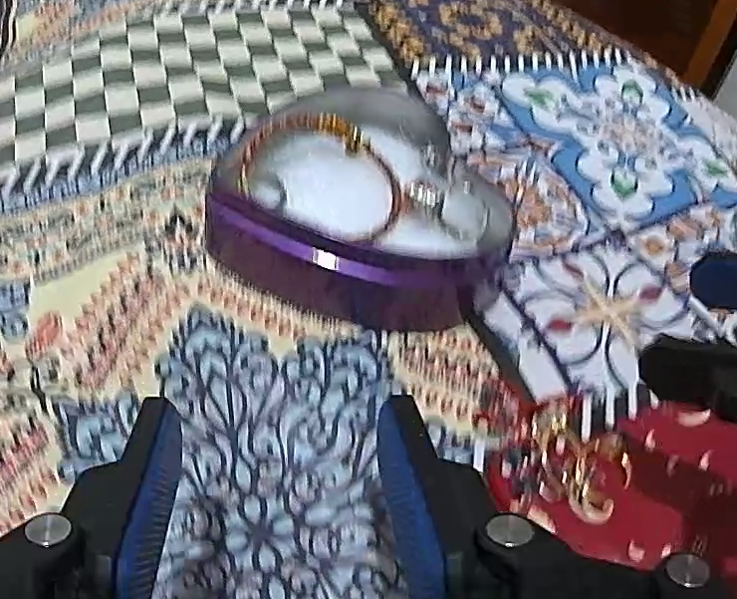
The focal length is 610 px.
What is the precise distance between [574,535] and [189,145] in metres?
0.201

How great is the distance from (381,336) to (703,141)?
9.83 inches

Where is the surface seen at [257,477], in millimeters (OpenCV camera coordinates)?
(-30, 51, 166)

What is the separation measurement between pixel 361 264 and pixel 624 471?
4.12 inches

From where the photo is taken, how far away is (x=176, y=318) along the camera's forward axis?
0.189 m

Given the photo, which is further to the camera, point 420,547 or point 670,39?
point 670,39

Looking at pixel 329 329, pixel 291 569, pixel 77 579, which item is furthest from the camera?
pixel 329 329

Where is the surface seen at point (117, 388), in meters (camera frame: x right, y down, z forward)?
(-0.078, 0.029, 0.179)

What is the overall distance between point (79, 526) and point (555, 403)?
15.0 cm

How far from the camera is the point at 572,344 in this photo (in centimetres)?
20.3

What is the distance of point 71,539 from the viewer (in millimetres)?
71

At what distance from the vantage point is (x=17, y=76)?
9.69 inches

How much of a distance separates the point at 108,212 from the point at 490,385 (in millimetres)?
152

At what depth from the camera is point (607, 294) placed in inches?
8.72

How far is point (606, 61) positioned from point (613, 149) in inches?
3.78

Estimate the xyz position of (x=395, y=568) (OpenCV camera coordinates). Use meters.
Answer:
(0.009, 0.072, 0.153)

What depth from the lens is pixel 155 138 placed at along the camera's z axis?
23.8 centimetres

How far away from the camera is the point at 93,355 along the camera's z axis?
0.599ft

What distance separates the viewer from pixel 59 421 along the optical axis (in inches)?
6.56

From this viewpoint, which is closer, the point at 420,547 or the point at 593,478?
the point at 420,547

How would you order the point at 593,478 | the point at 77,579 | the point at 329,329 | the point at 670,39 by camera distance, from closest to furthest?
the point at 77,579, the point at 593,478, the point at 329,329, the point at 670,39

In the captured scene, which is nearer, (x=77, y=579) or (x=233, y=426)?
(x=77, y=579)

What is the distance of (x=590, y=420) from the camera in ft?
0.609
